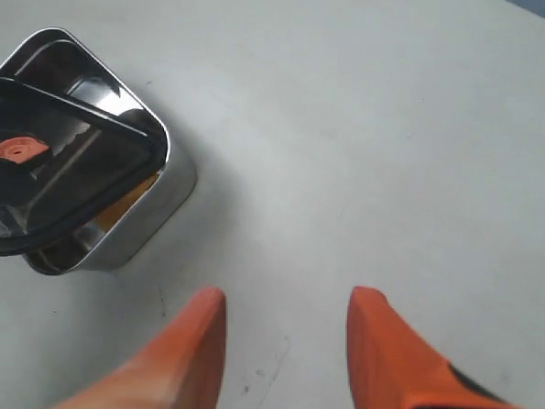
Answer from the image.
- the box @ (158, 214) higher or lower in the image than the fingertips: Higher.
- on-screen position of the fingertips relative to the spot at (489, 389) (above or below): Above.
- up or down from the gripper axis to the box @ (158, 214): Down.
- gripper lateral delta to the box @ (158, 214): Left: 0.109 m.
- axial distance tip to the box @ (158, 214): 0.254 m.
